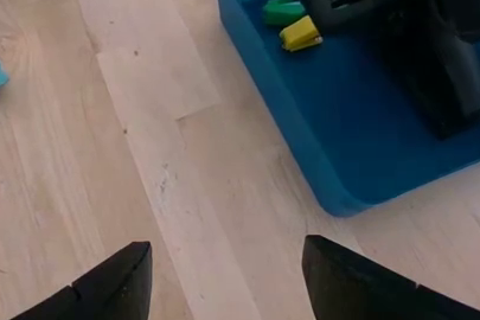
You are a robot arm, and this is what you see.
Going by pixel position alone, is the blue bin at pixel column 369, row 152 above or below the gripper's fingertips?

above

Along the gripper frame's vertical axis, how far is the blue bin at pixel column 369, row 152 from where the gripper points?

0.033 metres down

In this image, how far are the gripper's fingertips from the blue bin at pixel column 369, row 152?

0.263 metres

